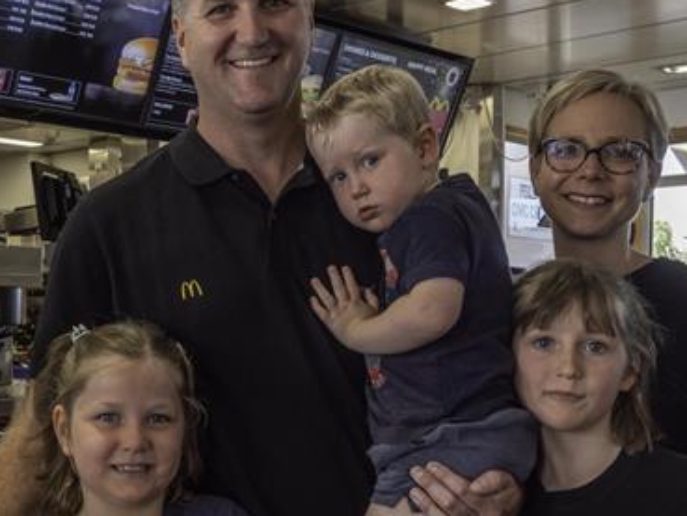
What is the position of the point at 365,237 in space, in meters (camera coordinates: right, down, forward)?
(0.03, -0.03, 1.83)

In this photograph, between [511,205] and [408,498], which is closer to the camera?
[408,498]

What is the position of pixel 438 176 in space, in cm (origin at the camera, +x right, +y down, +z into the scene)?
(15, -13, 198)

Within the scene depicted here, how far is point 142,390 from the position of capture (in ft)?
5.00

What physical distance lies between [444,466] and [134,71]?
3.80 m

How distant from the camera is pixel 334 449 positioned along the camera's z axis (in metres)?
1.71

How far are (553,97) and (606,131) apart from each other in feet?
0.40

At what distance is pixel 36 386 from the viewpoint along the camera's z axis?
168cm

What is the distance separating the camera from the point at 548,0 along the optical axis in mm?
6153

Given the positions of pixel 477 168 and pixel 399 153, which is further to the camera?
pixel 477 168

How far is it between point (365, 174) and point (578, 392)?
426 mm

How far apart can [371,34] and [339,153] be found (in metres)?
4.63

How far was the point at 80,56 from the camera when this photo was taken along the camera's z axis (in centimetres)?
488

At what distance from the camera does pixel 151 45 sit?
202 inches

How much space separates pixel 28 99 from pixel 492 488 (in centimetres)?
353

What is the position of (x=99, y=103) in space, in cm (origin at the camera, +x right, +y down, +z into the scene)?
(-104, -66, 502)

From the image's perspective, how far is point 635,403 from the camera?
1.75 meters

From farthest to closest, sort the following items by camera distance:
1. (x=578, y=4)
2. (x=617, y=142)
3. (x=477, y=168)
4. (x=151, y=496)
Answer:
1. (x=477, y=168)
2. (x=578, y=4)
3. (x=617, y=142)
4. (x=151, y=496)

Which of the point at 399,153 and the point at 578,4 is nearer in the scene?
the point at 399,153

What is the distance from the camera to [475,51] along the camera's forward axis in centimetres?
724

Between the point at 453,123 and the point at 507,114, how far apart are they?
1.22m

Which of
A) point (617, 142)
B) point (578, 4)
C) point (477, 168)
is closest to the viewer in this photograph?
point (617, 142)

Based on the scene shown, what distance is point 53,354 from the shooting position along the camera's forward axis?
1.69 m
